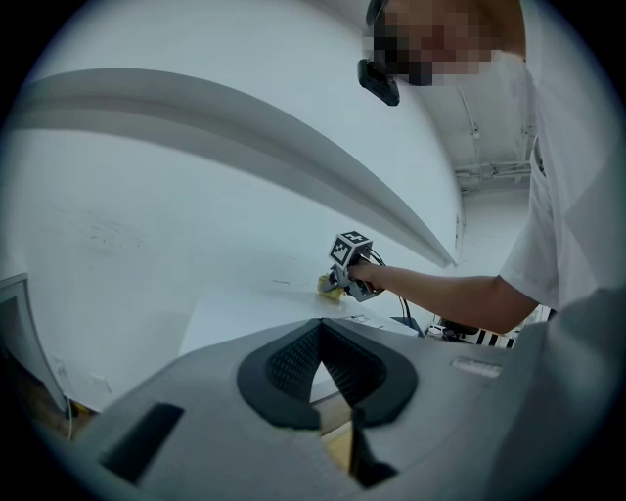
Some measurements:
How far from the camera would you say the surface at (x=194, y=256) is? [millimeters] 379
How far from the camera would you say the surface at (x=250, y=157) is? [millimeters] 443
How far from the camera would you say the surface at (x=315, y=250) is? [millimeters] 613
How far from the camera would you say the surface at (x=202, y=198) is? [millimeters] 380
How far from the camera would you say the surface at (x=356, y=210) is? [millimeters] 728
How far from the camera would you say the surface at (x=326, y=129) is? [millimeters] 405
